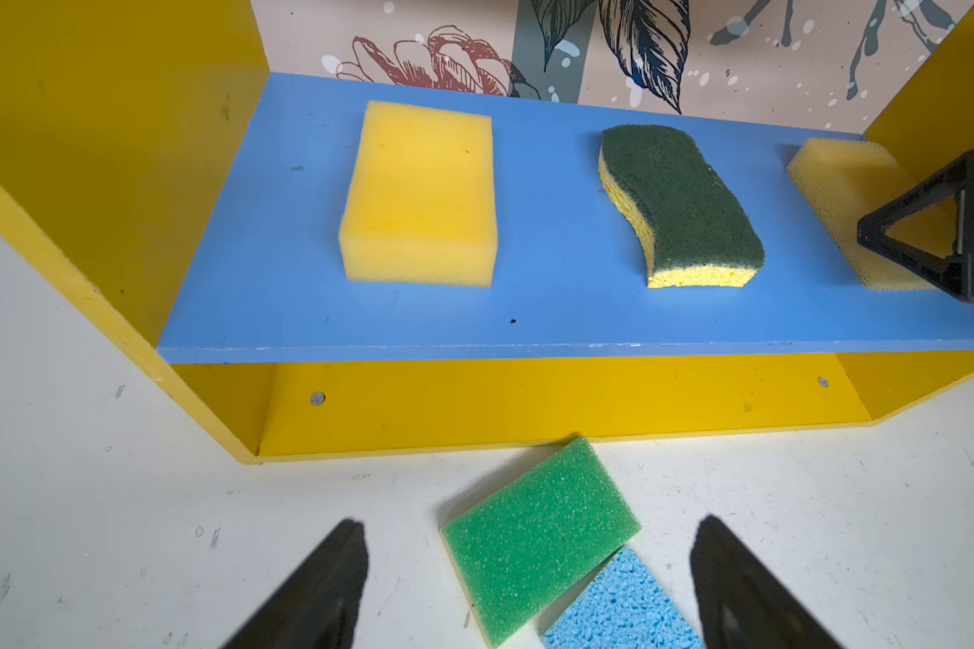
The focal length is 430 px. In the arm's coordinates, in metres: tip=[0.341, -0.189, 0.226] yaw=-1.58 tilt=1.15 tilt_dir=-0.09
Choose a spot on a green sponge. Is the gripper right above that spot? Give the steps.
Green sponge: pixel (543, 531)
Where the gripper would land: (457, 616)
Error right in the image ~ 0.051 m
Error up in the image ~ 0.040 m
Image right, in the arm's axes = (cos(yaw), sin(yaw)) = (cos(-1.58), sin(-1.58)) = (-0.009, -1.000)
Image up, in the arm's axes = (-sin(yaw), cos(yaw)) = (1.000, -0.009)
Move = error right * image right + error up * image up = 0.051 * (-0.009, -1.000) + 0.040 * (1.000, -0.009) = (0.040, -0.051) m
Goal = tip + move = (0.341, -0.189) + (0.040, -0.051) = (0.381, -0.240) m
Length of the move = sqrt(0.040**2 + (-0.051)**2) = 0.065 m
Lined up (within 0.02 m)? 0.065 >= 0.02, so no
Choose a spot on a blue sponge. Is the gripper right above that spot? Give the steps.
Blue sponge: pixel (620, 639)
Where the gripper would land: (457, 616)
Error right in the image ~ 0.096 m
Error up in the image ~ -0.011 m
Image right, in the arm's axes = (cos(yaw), sin(yaw)) = (cos(-1.58), sin(-1.58)) = (-0.009, -1.000)
Image up, in the arm's axes = (-sin(yaw), cos(yaw)) = (1.000, -0.009)
Move = error right * image right + error up * image up = 0.096 * (-0.009, -1.000) + (-0.011) * (1.000, -0.009) = (-0.012, -0.096) m
Goal = tip + move = (0.341, -0.189) + (-0.012, -0.096) = (0.329, -0.285) m
Length of the move = sqrt((-0.012)**2 + (-0.096)**2) = 0.097 m
Lined up (within 0.02 m)? 0.097 >= 0.02, so no
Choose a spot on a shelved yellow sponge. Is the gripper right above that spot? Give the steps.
Shelved yellow sponge: pixel (419, 229)
Where the gripper would land: (457, 616)
Error right in the image ~ -0.038 m
Error up in the image ~ 0.125 m
Image right, in the arm's axes = (cos(yaw), sin(yaw)) = (cos(-1.58), sin(-1.58)) = (-0.009, -1.000)
Image up, in the arm's axes = (-sin(yaw), cos(yaw)) = (1.000, -0.009)
Move = error right * image right + error up * image up = -0.038 * (-0.009, -1.000) + 0.125 * (1.000, -0.009) = (0.125, 0.037) m
Goal = tip + move = (0.341, -0.189) + (0.125, 0.037) = (0.466, -0.152) m
Length of the move = sqrt(0.125**2 + 0.037**2) = 0.130 m
Lined up (within 0.02 m)? 0.130 >= 0.02, so no
